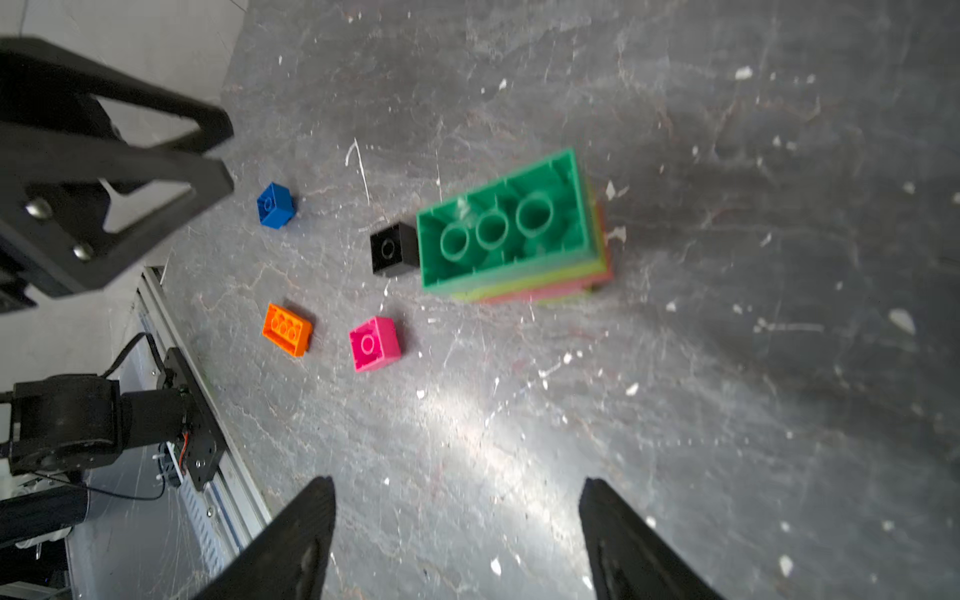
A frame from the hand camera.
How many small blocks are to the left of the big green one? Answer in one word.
Four
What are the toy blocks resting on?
A dark grey, stone-look surface
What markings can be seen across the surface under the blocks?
White specks and thin veins
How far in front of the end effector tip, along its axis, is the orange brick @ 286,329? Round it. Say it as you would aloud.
Nine inches.
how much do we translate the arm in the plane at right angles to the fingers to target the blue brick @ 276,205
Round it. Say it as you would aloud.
Left: eight inches, then up: one inch.
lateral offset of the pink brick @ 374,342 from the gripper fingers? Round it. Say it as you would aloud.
Left: three inches.
